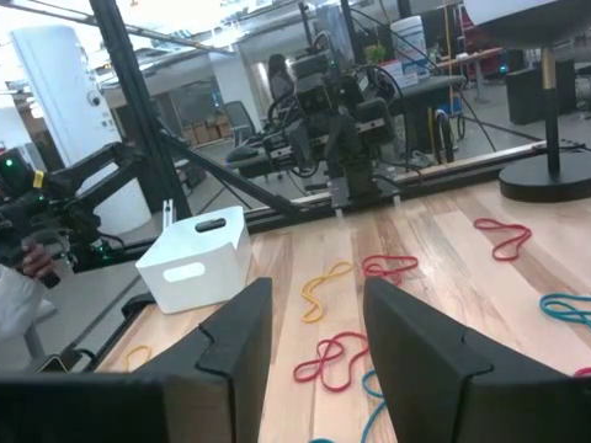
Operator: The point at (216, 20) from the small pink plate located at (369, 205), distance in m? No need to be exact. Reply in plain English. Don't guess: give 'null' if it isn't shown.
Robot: null
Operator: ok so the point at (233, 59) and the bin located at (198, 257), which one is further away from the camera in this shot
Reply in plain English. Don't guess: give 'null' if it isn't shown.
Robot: It would be the point at (233, 59).
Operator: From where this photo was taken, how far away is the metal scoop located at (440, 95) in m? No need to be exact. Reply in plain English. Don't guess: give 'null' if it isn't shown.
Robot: null
